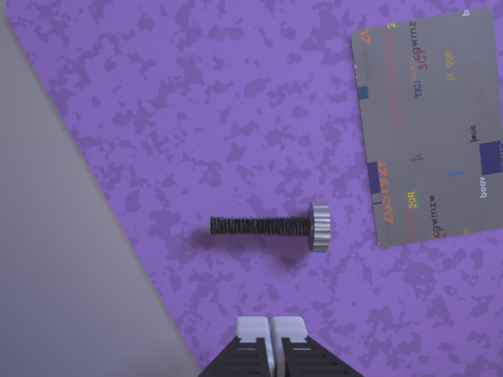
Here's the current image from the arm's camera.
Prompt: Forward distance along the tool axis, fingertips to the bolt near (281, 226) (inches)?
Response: Looks like 1.2 inches.

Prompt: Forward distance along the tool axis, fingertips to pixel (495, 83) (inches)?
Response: Looks like 1.6 inches.

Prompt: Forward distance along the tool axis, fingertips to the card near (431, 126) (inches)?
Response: Looks like 1.6 inches.

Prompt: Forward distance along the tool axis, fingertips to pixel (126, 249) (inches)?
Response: Looks like 1.8 inches.

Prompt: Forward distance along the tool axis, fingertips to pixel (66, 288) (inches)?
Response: Looks like 1.8 inches.

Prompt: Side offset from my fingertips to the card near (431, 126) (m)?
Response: Just about 0.066 meters to the right.

